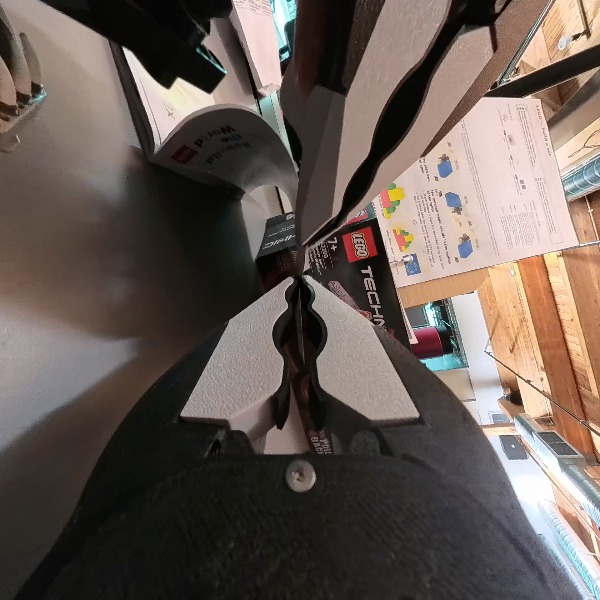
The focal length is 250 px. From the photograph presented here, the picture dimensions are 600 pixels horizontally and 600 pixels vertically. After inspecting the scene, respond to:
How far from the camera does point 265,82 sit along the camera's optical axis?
0.404 m

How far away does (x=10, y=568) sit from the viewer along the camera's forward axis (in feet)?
0.266

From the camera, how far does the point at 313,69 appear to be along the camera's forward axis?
8.4 centimetres

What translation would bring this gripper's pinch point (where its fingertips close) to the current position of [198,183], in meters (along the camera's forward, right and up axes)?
(0.073, -0.090, 0.089)

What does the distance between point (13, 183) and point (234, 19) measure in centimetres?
44.5

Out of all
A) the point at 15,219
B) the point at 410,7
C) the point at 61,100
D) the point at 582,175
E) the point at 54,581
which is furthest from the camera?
the point at 582,175

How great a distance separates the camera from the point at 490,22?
0.288ft

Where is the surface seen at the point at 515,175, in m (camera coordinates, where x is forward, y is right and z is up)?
(0.433, 0.370, 0.215)

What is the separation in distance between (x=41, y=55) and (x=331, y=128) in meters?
0.161

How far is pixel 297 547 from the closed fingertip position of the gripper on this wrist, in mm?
124

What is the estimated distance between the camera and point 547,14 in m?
2.816

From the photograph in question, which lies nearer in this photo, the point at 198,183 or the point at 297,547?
the point at 297,547

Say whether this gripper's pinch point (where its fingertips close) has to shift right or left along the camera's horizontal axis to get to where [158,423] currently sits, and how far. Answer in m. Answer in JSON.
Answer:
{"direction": "left", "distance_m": 0.035}

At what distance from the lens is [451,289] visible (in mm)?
393

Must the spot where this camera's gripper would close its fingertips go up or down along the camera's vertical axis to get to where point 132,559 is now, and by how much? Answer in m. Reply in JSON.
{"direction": "down", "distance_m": 0.055}

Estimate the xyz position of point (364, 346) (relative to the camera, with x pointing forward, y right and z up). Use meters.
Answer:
(0.085, 0.022, -0.016)

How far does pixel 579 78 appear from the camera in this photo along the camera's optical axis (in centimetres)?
291.1

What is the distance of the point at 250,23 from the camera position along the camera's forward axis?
367 millimetres

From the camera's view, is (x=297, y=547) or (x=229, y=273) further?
(x=229, y=273)

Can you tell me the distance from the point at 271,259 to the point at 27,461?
0.234m

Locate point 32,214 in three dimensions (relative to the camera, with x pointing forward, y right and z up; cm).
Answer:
(10.8, -11.5, 3.7)

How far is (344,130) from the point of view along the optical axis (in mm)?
86

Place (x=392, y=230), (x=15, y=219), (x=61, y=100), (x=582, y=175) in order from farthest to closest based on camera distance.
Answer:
(x=582, y=175) → (x=392, y=230) → (x=61, y=100) → (x=15, y=219)

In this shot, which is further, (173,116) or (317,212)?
(173,116)

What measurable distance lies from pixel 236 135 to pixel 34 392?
17.1 centimetres

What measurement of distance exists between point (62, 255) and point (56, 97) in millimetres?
86

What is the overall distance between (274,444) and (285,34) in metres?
2.557
